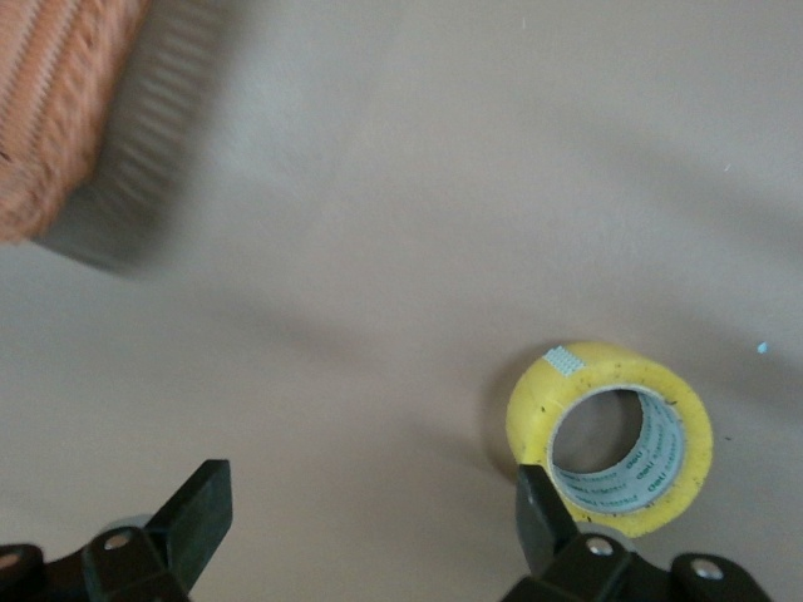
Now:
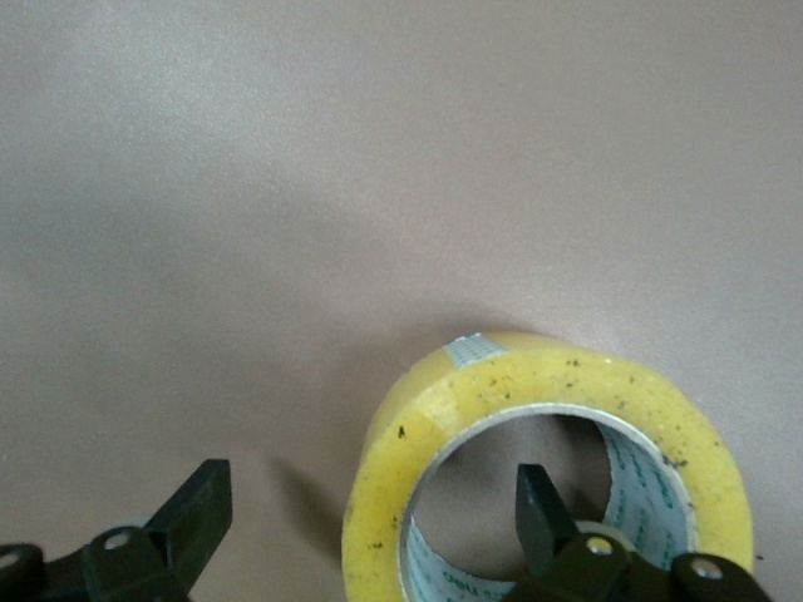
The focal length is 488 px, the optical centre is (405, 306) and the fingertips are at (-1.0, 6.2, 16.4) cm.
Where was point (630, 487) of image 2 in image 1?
[652, 414]
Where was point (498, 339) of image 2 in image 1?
[576, 352]
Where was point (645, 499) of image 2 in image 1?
[660, 420]
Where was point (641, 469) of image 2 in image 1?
[656, 406]
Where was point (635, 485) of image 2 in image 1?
[655, 413]
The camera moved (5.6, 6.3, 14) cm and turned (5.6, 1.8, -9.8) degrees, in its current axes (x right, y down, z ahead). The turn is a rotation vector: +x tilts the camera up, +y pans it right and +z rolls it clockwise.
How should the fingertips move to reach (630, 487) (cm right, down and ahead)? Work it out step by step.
Same point in image 1: (652, 414)
Lens distortion: small, but there's too little parallax to triangulate reliably
Depth by eye ≈ 15.9 cm
Right of the camera = (x - centre x) * depth / focal length = (630 - 405) * 15.9 / 488 = 7.3 cm
Down from the camera = (y - centre y) * depth / focal length = (487 - 306) * 15.9 / 488 = 5.9 cm
From the fingertips = (right, down, depth) - fingertips = (7.3, 5.9, 15.9) - (-1.0, 6.2, 16.4) = (8.3, -0.3, -0.5) cm
Is that point where the fingertips would close? no
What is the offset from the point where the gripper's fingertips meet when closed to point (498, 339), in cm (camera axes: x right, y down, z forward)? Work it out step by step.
Same point in image 1: (576, 352)
Lens distortion: small
Without the rotation = (576, 352) rotated by (-5.6, -1.8, 9.8) degrees = (547, 427)
Parallax in y = 427 - 339 = 88 px
Pixels from centre = 427 - 306 = 121 px
Depth = (focal length * move down - pixels from centre * move ahead) / parallax = (488 * 6.3 - 121 * 14) / 88 = (3074.4 - 1694) / 88 = 1380.4 / 88 = 15.7 cm
Right of the camera = (x - centre x) * depth / focal length = (498 - 405) * 15.7 / 488 = 3.0 cm
Down from the camera = (y - centre y) * depth / focal length = (339 - 306) * 15.7 / 488 = 1.1 cm
From the fingertips = (right, down, depth) - fingertips = (3.0, 1.1, 15.7) - (-1.0, 6.2, 16.4) = (4.0, -5.1, -0.7) cm
Is that point where the fingertips would close? no
